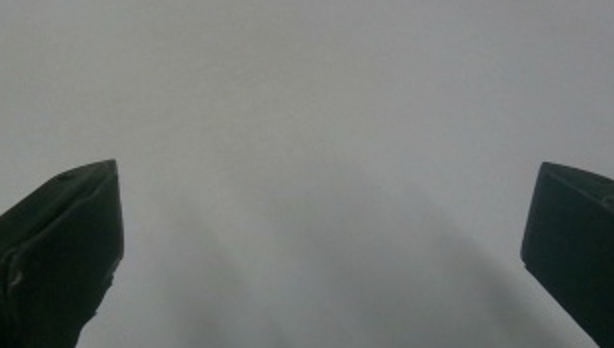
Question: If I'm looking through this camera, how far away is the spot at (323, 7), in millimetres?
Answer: Around 257 millimetres.

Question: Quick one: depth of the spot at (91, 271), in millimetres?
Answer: Around 74 millimetres.

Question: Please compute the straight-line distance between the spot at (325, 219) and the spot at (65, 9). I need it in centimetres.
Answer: Around 20.3 centimetres.

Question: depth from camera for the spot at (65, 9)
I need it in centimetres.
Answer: Around 24.3 centimetres.

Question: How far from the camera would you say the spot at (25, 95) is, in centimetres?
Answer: Around 19.9 centimetres.

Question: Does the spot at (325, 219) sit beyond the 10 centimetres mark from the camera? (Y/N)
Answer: Y.

